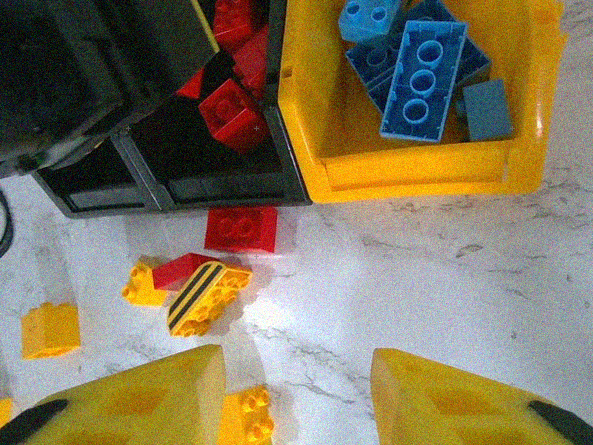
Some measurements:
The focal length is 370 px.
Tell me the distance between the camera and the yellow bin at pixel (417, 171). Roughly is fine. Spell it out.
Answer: One hundred ninety-two millimetres
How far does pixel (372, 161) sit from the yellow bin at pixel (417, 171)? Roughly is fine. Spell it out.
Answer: Twenty-four millimetres
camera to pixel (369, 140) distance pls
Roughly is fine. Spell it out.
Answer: Two hundred forty-three millimetres
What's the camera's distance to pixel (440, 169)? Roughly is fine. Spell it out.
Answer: One hundred eighty-seven millimetres
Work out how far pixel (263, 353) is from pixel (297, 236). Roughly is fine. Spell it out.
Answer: Eighty-four millimetres
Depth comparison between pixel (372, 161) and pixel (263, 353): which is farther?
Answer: Pixel (263, 353)
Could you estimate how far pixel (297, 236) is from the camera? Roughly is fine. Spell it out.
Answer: Two hundred fifty-eight millimetres
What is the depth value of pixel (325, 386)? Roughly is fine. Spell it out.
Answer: Two hundred twenty-seven millimetres
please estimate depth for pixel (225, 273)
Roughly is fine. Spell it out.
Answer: Two hundred forty-two millimetres
